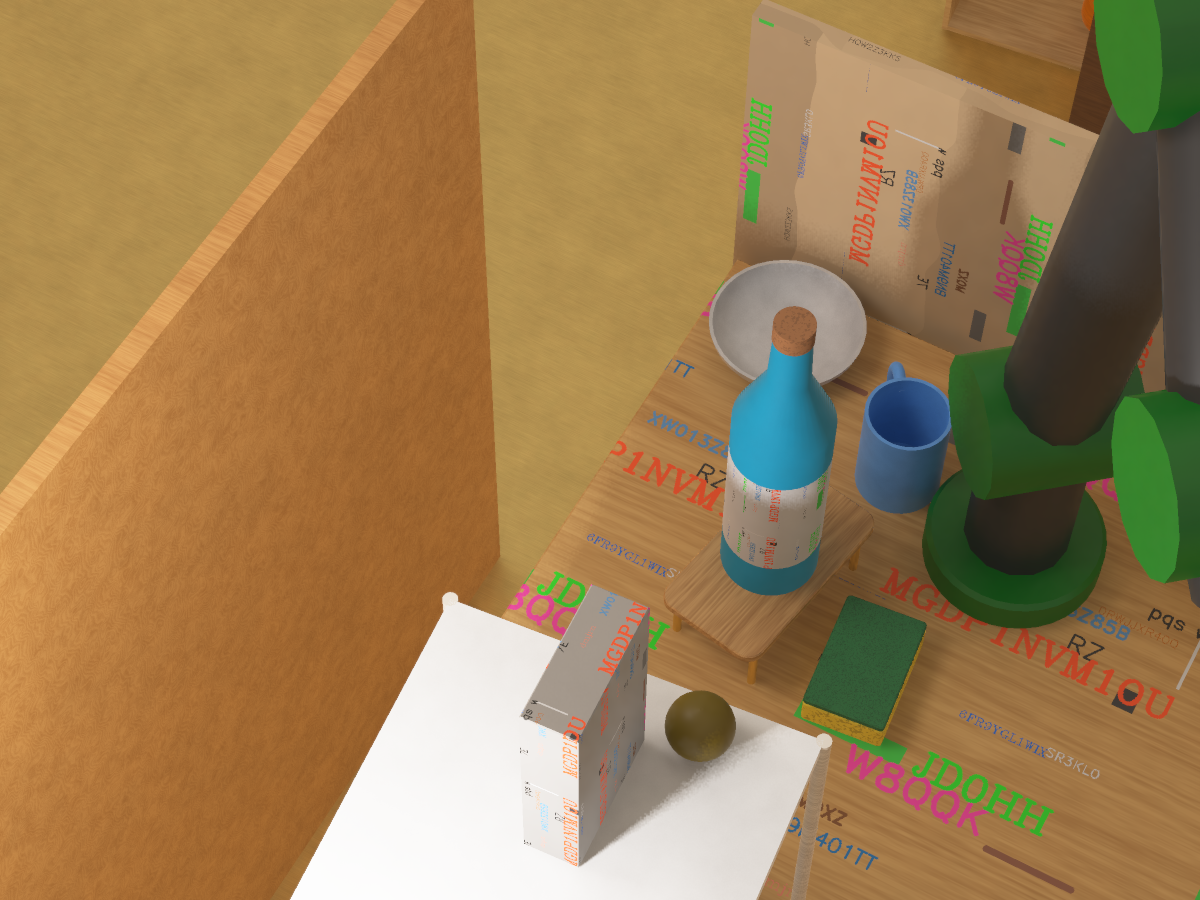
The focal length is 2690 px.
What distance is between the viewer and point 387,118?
2.182m

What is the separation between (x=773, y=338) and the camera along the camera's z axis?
183.3cm

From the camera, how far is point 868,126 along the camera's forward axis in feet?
6.931

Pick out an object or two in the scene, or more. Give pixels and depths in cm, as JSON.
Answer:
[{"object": "box", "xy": [584, 724], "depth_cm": 154.4}, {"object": "bowl", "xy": [773, 291], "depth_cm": 227.7}]

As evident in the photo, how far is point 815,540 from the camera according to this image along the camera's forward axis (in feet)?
6.627

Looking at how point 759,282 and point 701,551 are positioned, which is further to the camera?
point 759,282

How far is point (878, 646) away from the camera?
2.067m

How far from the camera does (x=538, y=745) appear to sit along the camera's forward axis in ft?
5.134

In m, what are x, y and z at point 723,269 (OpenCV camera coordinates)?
(0.148, -0.216, 3.211)

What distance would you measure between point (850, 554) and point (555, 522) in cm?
96.7

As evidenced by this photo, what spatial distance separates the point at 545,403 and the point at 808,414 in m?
1.237

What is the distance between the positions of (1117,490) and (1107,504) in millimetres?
600

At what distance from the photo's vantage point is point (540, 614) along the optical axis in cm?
211.7

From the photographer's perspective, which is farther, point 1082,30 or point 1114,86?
point 1082,30

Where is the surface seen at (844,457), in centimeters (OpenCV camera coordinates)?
(20.0, 0.6, 220.0)

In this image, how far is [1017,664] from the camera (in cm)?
209.5

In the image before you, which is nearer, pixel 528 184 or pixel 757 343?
pixel 757 343

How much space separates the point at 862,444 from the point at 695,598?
0.197 metres
